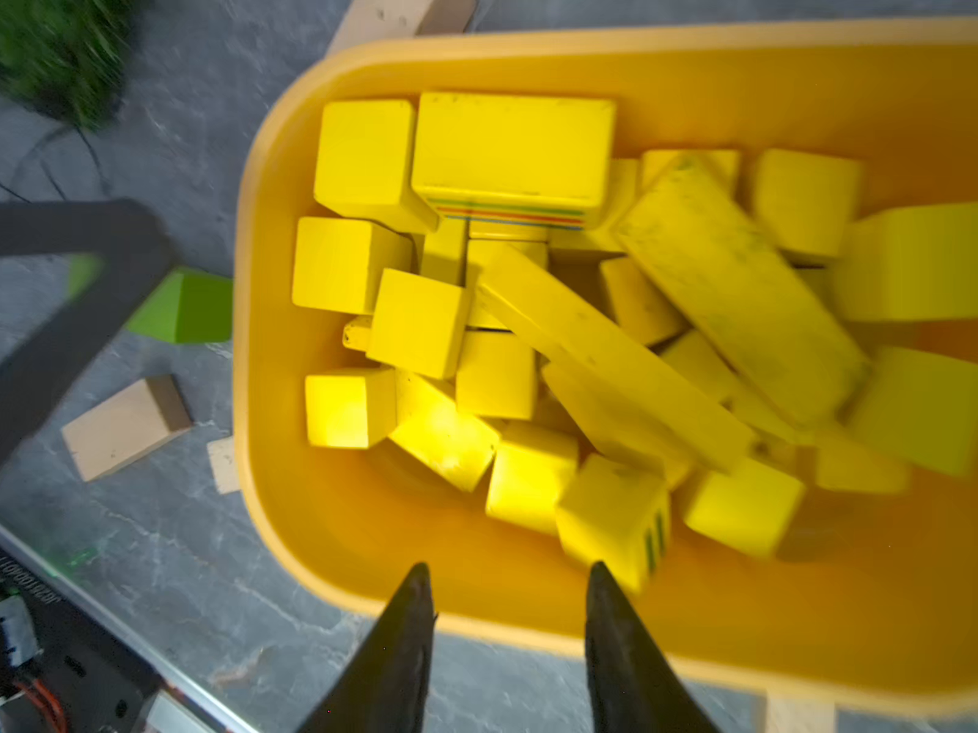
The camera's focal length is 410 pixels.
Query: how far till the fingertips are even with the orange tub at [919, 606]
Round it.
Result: 2 cm.
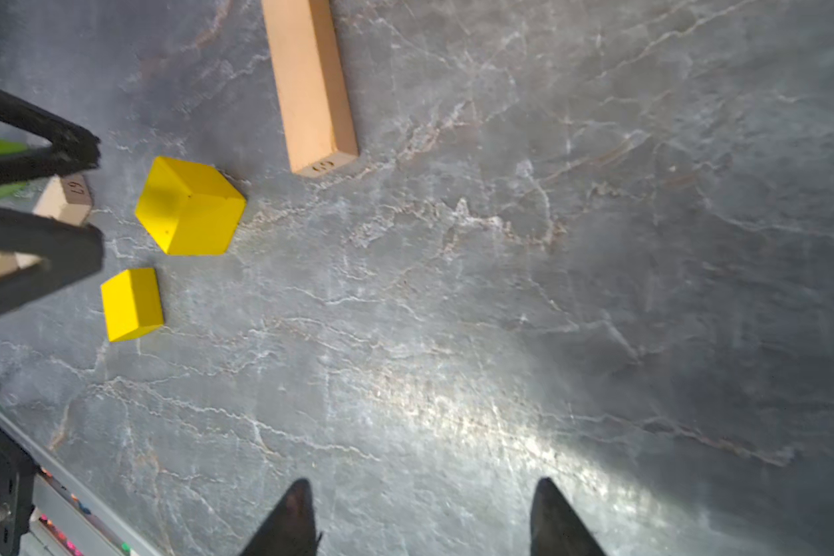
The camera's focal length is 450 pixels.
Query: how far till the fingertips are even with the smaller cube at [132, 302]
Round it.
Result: 13 cm.
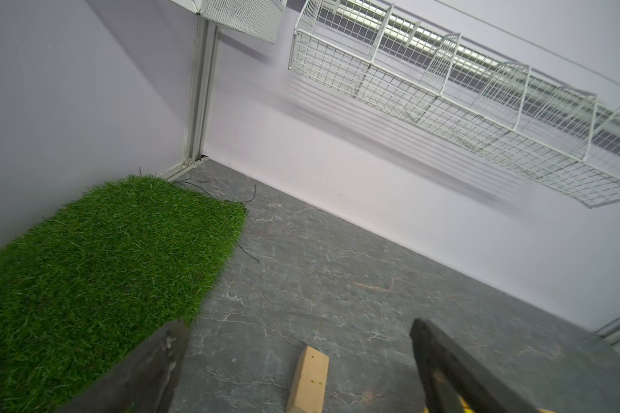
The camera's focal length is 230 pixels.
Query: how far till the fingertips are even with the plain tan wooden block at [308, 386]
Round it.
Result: 7 cm.
